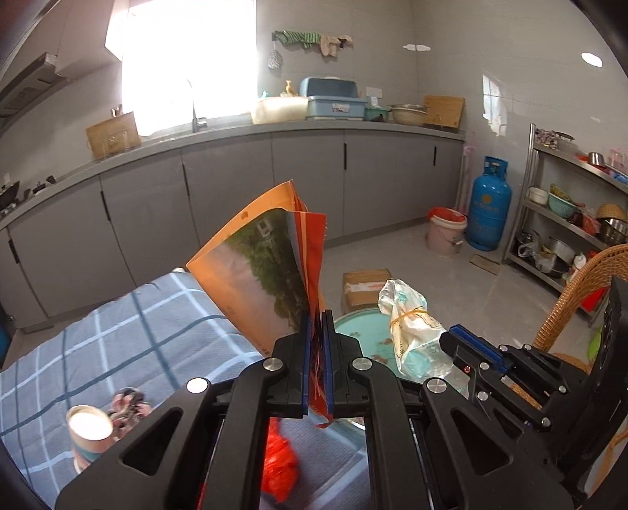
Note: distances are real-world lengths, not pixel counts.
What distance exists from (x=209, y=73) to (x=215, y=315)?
1.562 metres

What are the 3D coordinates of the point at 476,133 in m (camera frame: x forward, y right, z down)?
(1.434, 1.298, -0.997)

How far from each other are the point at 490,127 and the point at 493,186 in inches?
22.30

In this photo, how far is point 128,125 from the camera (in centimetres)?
94.0

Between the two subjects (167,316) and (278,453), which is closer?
(278,453)

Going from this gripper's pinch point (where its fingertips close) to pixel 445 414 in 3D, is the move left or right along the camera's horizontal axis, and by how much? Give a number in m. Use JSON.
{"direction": "right", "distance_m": 0.037}

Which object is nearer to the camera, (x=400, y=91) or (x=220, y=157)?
(x=220, y=157)

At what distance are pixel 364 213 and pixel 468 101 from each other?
1.391m

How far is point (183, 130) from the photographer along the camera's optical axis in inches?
47.63

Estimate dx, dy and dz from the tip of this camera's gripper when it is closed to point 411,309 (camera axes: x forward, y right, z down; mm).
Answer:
(92, 96, 16)

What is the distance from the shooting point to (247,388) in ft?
0.210

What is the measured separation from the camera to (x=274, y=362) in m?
0.078

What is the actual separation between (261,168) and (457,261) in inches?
50.12

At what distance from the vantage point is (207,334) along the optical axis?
331mm

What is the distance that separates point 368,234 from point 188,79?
1.532 m

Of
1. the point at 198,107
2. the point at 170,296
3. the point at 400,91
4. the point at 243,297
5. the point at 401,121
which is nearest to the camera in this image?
the point at 243,297

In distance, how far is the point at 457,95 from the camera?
144.8cm

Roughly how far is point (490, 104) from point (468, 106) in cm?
21.4

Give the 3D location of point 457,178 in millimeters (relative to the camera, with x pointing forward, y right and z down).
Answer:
(1753, 1230, -682)

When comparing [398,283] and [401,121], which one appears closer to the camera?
[398,283]

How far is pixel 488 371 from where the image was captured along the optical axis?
0.367 ft

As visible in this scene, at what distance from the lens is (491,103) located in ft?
3.912

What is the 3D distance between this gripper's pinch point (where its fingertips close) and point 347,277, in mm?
872

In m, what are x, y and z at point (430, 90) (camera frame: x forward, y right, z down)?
(1.667, 1.083, -1.561)

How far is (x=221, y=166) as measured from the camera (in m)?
0.985

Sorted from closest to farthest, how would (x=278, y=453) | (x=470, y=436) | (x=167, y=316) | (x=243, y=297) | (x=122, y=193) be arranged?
(x=470, y=436) < (x=243, y=297) < (x=278, y=453) < (x=167, y=316) < (x=122, y=193)

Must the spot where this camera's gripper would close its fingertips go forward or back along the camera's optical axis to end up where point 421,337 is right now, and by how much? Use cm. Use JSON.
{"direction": "forward", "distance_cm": 5.6}
